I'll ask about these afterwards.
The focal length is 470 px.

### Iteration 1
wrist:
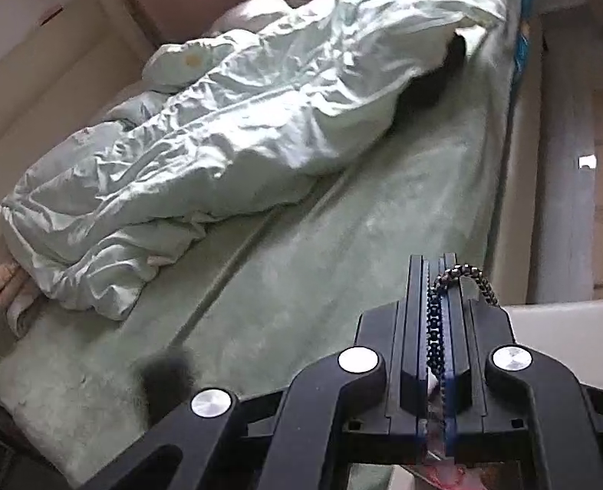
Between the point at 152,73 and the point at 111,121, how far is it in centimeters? 26.3

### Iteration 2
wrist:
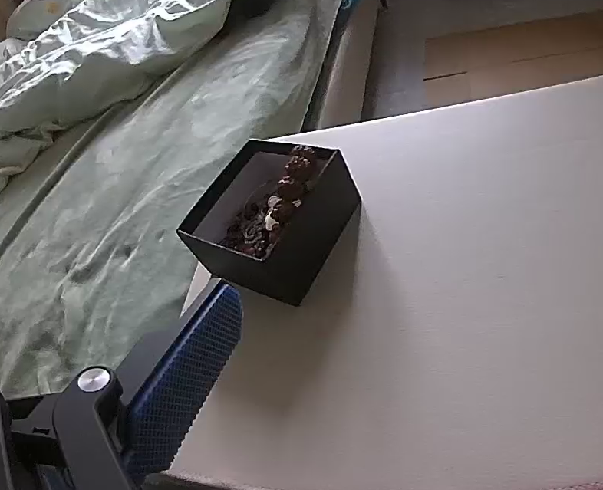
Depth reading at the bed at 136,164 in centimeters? 63.5
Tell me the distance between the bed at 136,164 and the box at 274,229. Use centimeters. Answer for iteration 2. 36.8
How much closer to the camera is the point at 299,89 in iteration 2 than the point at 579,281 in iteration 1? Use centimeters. 11.9
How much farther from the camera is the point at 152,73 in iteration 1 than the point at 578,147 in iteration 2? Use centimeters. 126.4
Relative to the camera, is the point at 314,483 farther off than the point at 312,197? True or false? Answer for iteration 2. false
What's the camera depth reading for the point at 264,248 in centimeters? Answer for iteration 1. 78.2
